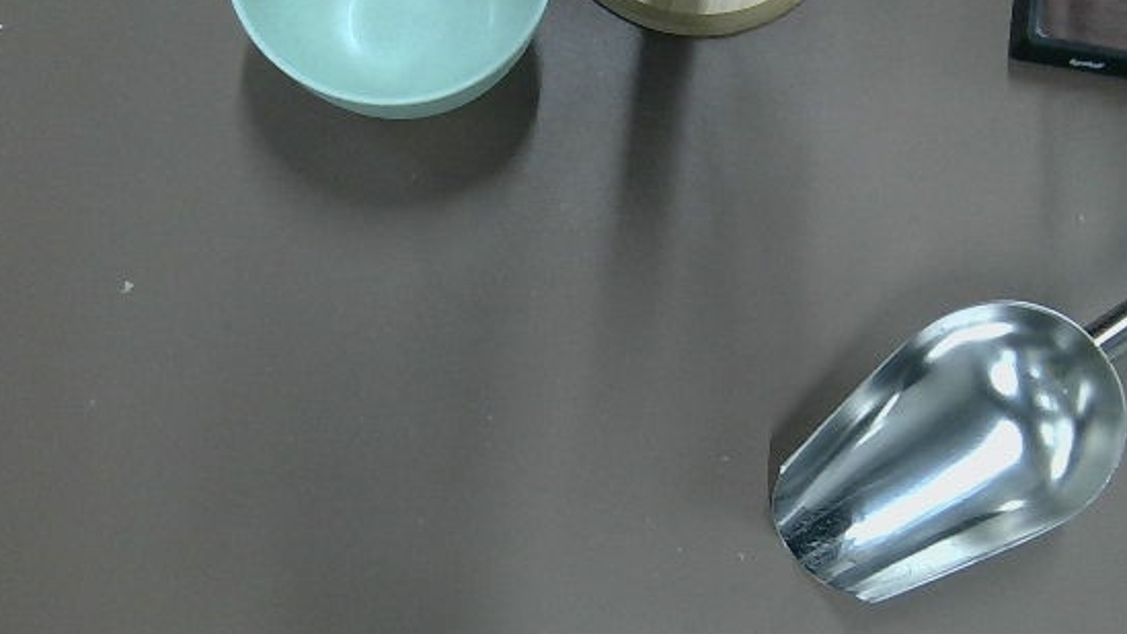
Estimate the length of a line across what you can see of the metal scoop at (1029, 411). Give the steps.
Physical span ≈ 9.4 cm
Edges: (982, 304), (1075, 514)
Apparent span = √((1075 - 982)² + (514 - 304)²) = 230 px
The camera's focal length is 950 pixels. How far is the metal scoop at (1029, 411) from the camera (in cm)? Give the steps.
Depth = focal length · physical span / apparent span = 950 · 9.4 / 230 = 38.8 cm
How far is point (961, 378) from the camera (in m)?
0.406
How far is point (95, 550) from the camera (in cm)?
40.3
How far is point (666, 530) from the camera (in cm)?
41.5
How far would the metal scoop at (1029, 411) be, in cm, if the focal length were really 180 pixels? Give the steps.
Depth = focal length · physical span / apparent span = 180 · 9.4 / 230 = 7.4 cm
